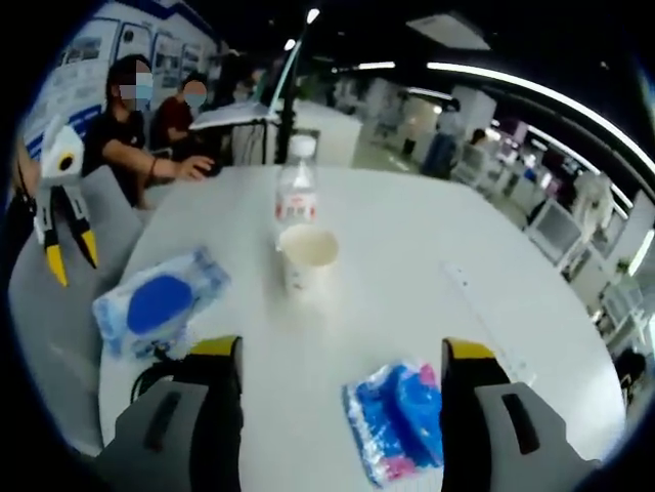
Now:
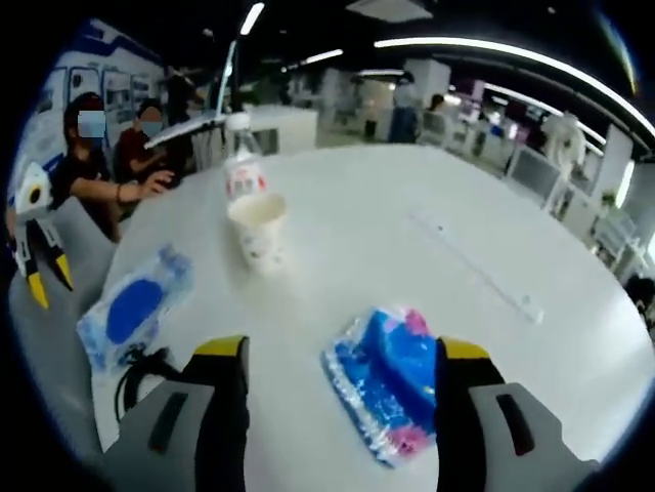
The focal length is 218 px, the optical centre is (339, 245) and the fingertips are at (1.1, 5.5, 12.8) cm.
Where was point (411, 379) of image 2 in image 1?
[416, 422]
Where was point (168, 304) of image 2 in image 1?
[197, 310]
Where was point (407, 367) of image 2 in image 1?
[415, 413]
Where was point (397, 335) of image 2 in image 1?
[411, 384]
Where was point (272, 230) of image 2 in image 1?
[322, 272]
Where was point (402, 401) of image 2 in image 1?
[403, 438]
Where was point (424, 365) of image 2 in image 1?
[427, 413]
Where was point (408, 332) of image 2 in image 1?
[420, 382]
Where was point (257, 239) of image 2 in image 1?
[304, 275]
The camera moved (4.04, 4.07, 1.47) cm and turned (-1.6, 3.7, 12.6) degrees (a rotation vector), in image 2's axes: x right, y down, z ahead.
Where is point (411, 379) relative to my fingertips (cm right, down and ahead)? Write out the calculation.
Same point in image 1: (416, 422)
Lens distortion: too large to triangulate
Depth by eye ≈ 14.0 cm
Right of the camera ≈ 5.7 cm
Down from the camera ≈ 10.5 cm
From the fingertips = (right, down, depth) - fingertips = (5.7, 10.5, 14.0) - (1.1, 5.5, 12.8) = (4.6, 5.0, 1.2) cm
If I closed now, would that point be between the fingertips? no
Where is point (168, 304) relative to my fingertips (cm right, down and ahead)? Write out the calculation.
Same point in image 1: (197, 310)
Lens distortion: too large to triangulate
Depth by eye ≈ 19.0 cm
Right of the camera ≈ -20.0 cm
Down from the camera ≈ 7.0 cm
From the fingertips = (right, down, depth) - fingertips = (-20.0, 7.0, 19.0) - (1.1, 5.5, 12.8) = (-21.1, 1.5, 6.2) cm
If I closed now, would that point be between the fingertips? no
